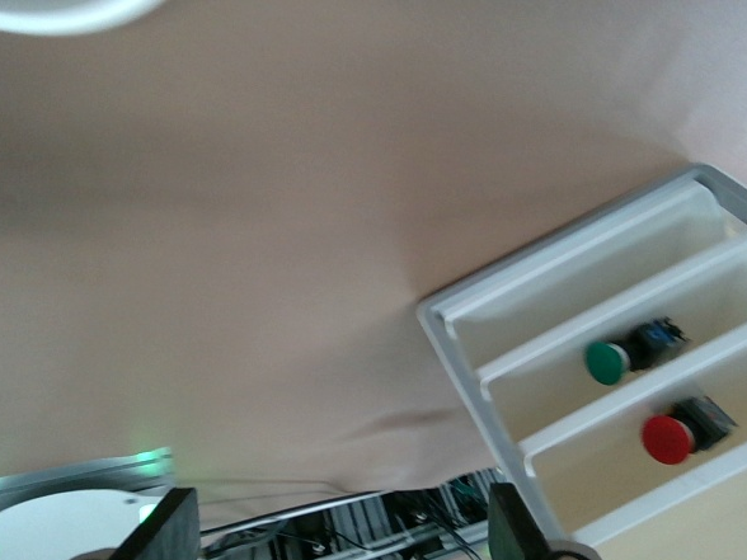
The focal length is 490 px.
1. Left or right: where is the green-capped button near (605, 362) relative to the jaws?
right
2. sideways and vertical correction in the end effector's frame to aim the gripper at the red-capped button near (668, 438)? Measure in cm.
23.7 to the right; 5.6 down
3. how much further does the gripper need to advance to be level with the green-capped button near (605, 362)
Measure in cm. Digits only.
24.6
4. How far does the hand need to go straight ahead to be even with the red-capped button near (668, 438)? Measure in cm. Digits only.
21.2
